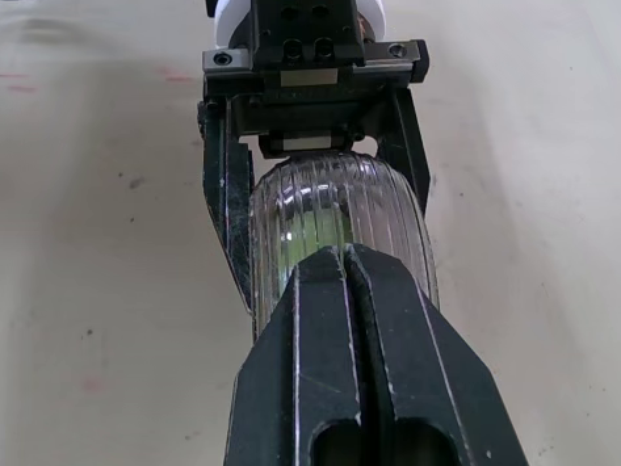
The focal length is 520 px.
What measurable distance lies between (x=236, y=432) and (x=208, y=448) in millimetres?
140

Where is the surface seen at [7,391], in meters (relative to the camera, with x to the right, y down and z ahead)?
(-0.117, 0.061, 0.192)

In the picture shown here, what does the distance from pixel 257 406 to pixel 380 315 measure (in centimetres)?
2.0

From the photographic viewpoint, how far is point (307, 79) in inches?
6.44

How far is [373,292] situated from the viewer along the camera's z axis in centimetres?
7.4

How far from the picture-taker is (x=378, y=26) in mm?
184

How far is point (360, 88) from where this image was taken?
6.77 inches

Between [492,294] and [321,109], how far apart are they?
106 mm

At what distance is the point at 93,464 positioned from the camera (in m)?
0.18

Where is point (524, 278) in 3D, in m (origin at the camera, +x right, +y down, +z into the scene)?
(0.091, 0.019, 0.220)

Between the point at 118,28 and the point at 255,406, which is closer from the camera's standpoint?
the point at 255,406

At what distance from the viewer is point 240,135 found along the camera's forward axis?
180mm

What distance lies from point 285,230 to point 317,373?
0.210 ft

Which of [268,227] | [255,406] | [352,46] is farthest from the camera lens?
[352,46]

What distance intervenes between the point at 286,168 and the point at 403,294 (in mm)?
65

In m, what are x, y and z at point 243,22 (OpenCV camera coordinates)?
(-0.022, -0.070, 0.171)

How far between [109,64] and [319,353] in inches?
10.82

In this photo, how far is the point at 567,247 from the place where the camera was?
0.751ft

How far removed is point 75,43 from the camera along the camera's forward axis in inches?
11.73

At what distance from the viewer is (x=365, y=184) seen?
12.7 cm

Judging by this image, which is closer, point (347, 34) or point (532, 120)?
point (347, 34)

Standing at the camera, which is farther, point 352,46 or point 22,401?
point 22,401

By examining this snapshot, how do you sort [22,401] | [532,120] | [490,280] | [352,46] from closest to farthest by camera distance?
1. [352,46]
2. [22,401]
3. [490,280]
4. [532,120]
